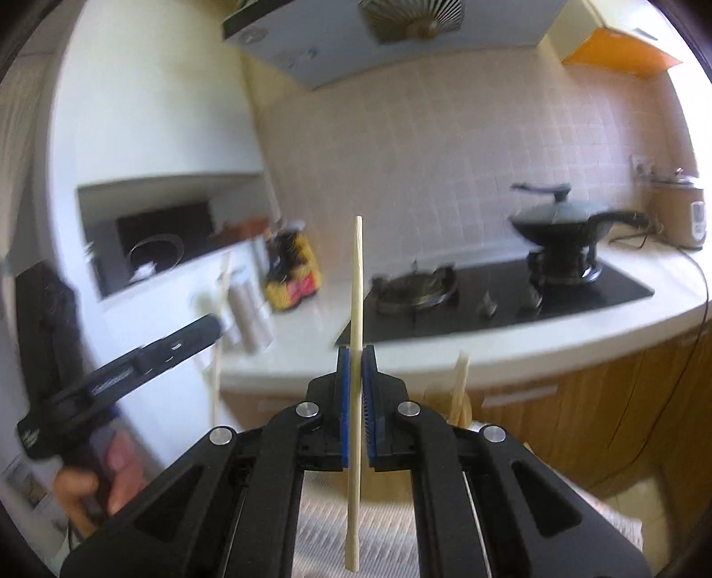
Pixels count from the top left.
Please report the distance between the lens and pixel x=572, y=436. (in inches) Roughly is fine. Digits only.
16

What's the depth of pixel x=285, y=71 in this frame? (in inches) Roughly is fine. Digits only.
25

Looking at this photo, is pixel x=165, y=399 farther from the camera than pixel x=403, y=73?
No

Under 20 in from the camera, pixel x=346, y=111?
No

